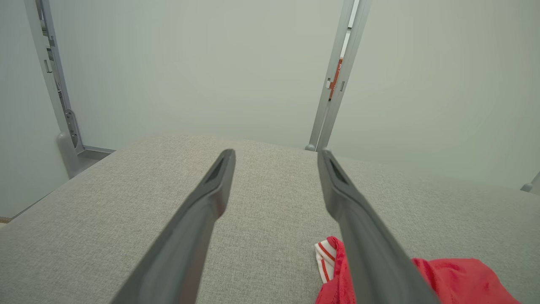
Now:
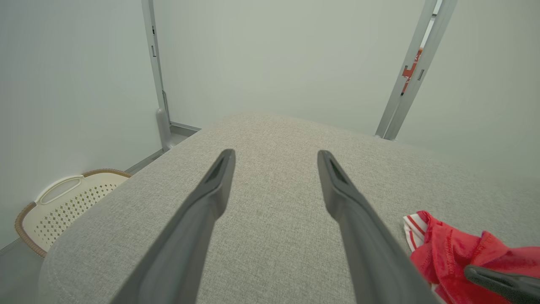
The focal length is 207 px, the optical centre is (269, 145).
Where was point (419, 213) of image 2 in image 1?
[328, 239]
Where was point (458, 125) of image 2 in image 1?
[377, 130]
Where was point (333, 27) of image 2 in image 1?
[257, 41]
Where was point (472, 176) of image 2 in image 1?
[386, 183]
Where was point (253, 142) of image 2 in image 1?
[161, 171]
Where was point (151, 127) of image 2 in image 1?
[51, 157]
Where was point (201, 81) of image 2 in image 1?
[119, 98]
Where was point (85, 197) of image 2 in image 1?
out of view
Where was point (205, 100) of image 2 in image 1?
[126, 119]
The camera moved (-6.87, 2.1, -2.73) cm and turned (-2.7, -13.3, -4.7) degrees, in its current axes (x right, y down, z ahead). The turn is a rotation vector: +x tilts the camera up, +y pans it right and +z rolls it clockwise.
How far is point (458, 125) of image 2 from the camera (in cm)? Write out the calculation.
In image 1: (377, 130)
Lens distortion: too large to triangulate
Estimated depth: about 69.7 cm
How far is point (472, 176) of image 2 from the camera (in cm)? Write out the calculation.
In image 1: (386, 183)
Lens distortion: too large to triangulate
Estimated depth: about 37.1 cm
